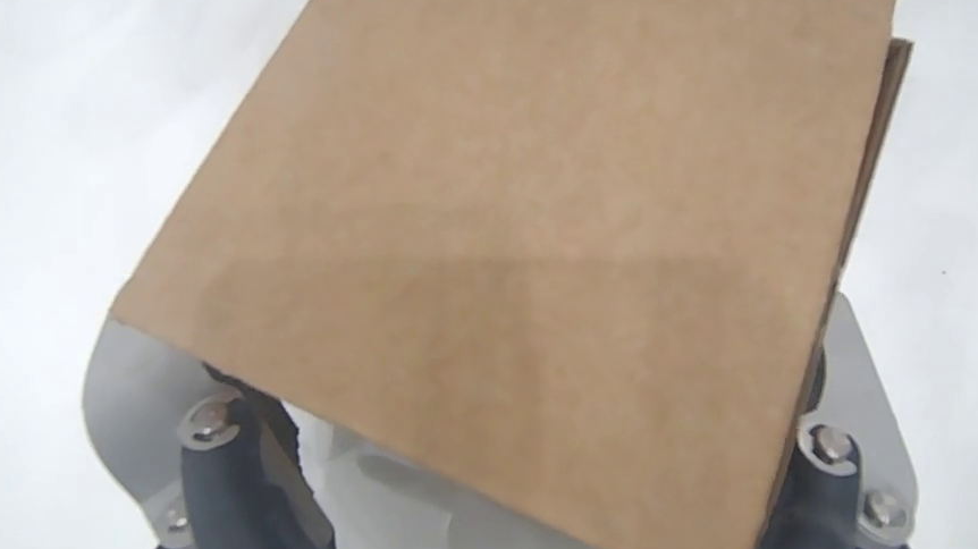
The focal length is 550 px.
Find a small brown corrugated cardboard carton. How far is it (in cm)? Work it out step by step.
Position in the image: (529, 212)
Edge pixels: (280, 47), (829, 302)
Apparent size = √((829 − 280)² + (302 − 47)²) = 605 px
True size ≈ 8.5 cm
Depth = focal length × true size / apparent size = 550 × 8.5 / 605 = 7.7 cm
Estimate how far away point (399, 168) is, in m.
0.073
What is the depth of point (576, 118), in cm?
7.6
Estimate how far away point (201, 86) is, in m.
0.174
